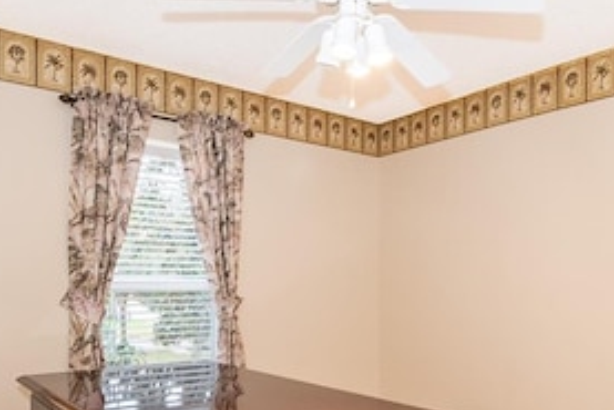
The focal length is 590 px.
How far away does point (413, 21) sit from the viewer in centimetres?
321

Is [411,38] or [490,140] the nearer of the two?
[411,38]

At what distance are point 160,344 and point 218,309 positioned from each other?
43 centimetres

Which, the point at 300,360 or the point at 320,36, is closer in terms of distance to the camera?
the point at 320,36

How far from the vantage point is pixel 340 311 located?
470 cm

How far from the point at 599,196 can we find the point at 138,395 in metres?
2.80

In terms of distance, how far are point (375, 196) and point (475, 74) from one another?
1.45 m

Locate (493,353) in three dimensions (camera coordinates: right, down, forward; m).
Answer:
(1.31, 1.05, 3.96)

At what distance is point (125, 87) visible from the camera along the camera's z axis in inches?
154

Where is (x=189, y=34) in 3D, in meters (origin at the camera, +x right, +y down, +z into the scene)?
(-0.62, -0.90, 3.47)

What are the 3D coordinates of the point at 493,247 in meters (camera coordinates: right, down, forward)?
(1.31, 0.31, 4.05)

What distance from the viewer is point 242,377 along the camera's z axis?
2.57 m

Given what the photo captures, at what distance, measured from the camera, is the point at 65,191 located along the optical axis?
361 centimetres

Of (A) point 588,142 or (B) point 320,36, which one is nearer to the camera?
(B) point 320,36

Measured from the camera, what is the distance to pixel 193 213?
158 inches

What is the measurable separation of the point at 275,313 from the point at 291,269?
1.17 ft

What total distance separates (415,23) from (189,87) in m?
1.64

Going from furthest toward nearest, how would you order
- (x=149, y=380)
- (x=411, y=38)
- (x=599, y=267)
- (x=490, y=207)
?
(x=490, y=207) → (x=599, y=267) → (x=149, y=380) → (x=411, y=38)

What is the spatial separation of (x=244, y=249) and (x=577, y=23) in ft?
8.22

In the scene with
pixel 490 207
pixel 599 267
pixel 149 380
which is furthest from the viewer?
pixel 490 207

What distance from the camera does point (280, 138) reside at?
14.9ft

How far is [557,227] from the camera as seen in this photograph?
3657 millimetres

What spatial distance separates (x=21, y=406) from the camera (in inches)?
130
